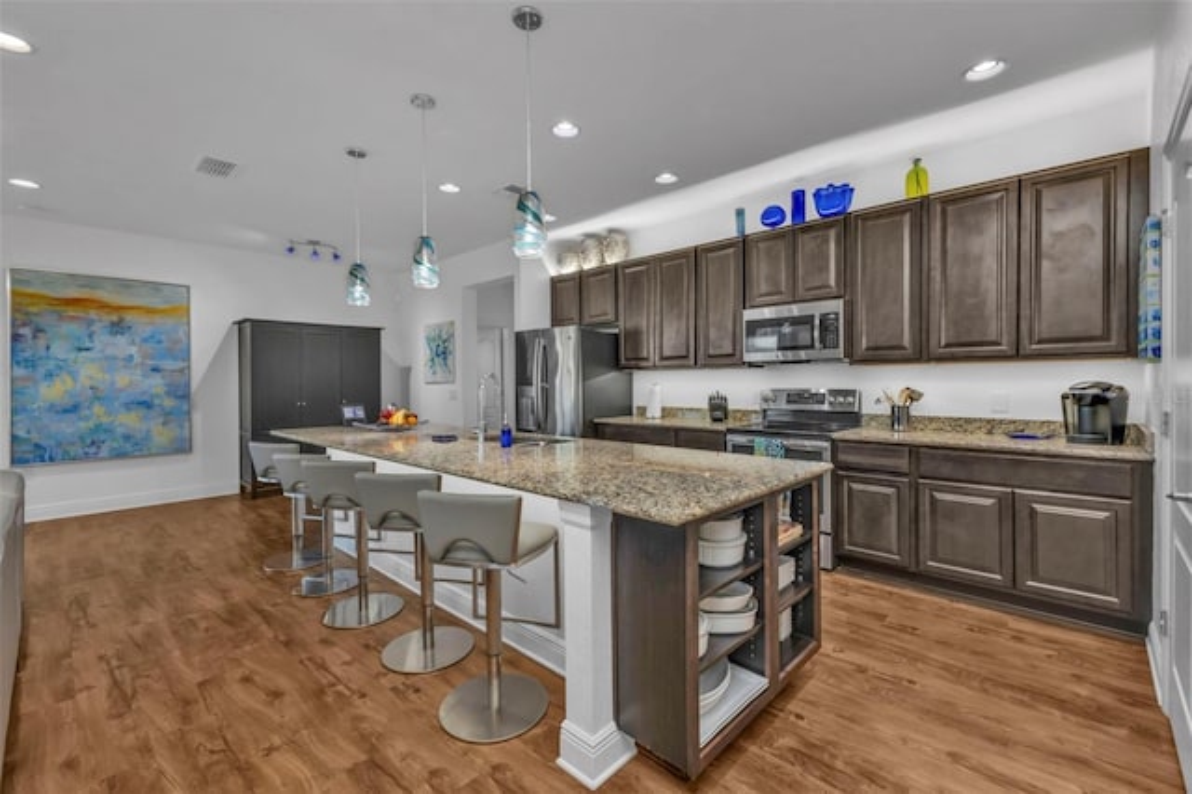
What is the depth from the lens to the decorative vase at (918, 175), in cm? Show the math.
Edges: (916, 157), (916, 198)
Actual size parallel to the image plane ≈ 25.7 cm
Size in the image = 198 − 157 = 41 px
Focal length ≈ 540 px
Distance = focal length × actual size ÷ size in the image = 540 × 25.7 ÷ 41 = 338.5 cm
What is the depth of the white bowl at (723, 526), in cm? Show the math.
Edges: (699, 534), (743, 525)
Actual size parallel to the image plane ≈ 14.7 cm
Size in the image = √((743 − 699)² + (534 − 525)²) = 45 px
Distance = focal length × actual size ÷ size in the image = 540 × 14.7 ÷ 45 = 176.4 cm
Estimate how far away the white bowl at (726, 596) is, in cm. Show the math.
Edges: (705, 612), (753, 587)
Actual size parallel to the image plane ≈ 18.3 cm
Size in the image = √((753 − 705)² + (612 − 587)²) = 54 px
Distance = focal length × actual size ÷ size in the image = 540 × 18.3 ÷ 54 = 183.0 cm
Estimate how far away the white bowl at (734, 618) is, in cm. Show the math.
Edges: (706, 623), (758, 609)
Actual size parallel to the image plane ≈ 17.8 cm
Size in the image = √((758 − 706)² + (623 − 609)²) = 54 px
Distance = focal length × actual size ÷ size in the image = 540 × 17.8 ÷ 54 = 178.0 cm
